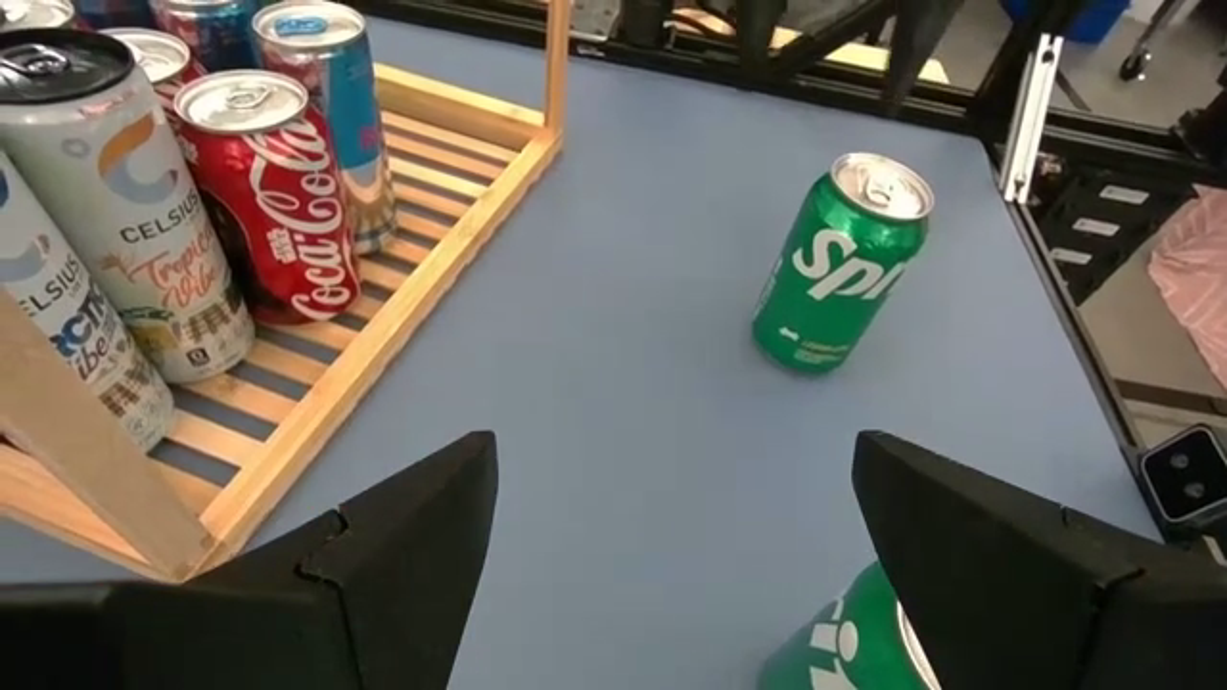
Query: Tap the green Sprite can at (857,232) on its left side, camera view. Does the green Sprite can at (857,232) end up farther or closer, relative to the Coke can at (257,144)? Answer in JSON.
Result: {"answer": "farther"}
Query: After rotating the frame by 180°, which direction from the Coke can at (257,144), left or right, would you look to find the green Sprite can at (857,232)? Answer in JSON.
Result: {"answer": "left"}
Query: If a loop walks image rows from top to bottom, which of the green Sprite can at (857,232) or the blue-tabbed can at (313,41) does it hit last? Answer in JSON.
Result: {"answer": "the green Sprite can"}
